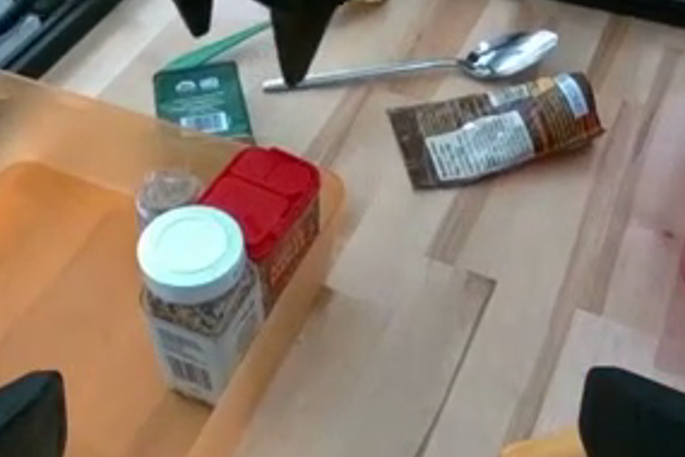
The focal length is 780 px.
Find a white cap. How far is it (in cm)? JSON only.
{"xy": [193, 236], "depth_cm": 32.9}
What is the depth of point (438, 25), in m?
0.590
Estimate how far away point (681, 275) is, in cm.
43.2
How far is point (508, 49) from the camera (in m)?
0.543
